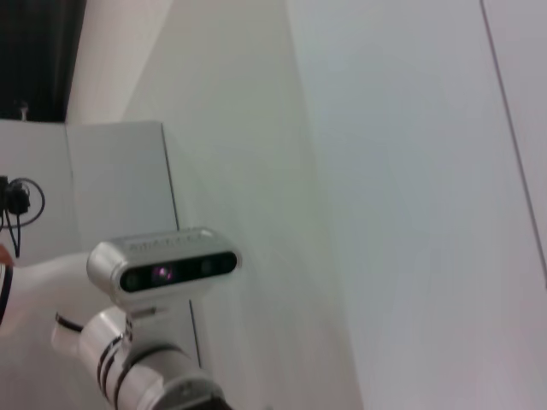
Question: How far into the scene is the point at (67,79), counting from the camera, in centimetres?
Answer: 366.7

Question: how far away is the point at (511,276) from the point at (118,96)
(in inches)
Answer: 89.7

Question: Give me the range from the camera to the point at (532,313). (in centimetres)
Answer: 56.1

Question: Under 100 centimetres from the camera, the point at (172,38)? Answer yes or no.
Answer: no

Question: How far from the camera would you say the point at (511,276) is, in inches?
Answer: 22.8

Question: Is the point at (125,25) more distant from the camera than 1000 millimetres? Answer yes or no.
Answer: yes

